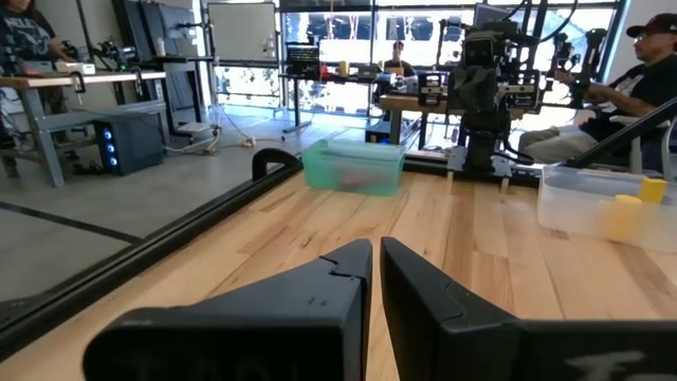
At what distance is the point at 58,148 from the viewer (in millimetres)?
3078

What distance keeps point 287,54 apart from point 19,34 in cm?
263.9

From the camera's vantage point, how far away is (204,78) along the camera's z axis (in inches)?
191.96

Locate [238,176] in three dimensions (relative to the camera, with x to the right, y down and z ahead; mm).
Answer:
(-1000, -173, 3316)

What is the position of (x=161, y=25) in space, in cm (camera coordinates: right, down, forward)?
(-221.1, -205.8, 415.4)

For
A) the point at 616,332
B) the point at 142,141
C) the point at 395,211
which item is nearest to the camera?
the point at 616,332

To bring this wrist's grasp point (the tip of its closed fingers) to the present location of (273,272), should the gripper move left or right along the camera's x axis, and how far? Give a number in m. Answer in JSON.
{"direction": "left", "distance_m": 0.091}

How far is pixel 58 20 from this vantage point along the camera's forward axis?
3.388 m

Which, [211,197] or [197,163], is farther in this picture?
[197,163]

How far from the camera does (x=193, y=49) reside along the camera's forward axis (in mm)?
4445

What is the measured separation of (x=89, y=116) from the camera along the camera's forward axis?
3.107 metres

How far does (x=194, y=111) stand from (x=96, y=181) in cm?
195.5

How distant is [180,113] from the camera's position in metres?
4.549

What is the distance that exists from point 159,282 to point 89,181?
3451 mm

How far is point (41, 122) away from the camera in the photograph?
284.1cm

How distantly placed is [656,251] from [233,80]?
5.340 metres

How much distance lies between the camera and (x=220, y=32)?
4.734 m

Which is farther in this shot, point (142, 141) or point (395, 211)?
point (142, 141)

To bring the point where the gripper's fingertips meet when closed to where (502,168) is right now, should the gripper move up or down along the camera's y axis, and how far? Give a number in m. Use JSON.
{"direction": "up", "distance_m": 0.071}

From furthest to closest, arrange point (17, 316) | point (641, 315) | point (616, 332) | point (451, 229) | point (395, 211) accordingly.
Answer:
1. point (395, 211)
2. point (451, 229)
3. point (641, 315)
4. point (17, 316)
5. point (616, 332)

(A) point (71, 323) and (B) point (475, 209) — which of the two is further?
(B) point (475, 209)

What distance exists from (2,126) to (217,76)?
2591mm

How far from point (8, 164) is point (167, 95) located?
1.644 m

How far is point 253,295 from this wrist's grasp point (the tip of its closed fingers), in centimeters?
5.4

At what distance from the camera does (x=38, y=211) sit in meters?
2.514

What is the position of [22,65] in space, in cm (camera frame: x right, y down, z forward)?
(-265.3, -107.2, 282.4)

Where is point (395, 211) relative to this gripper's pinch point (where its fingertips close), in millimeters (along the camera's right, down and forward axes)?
(78, 9, 460)
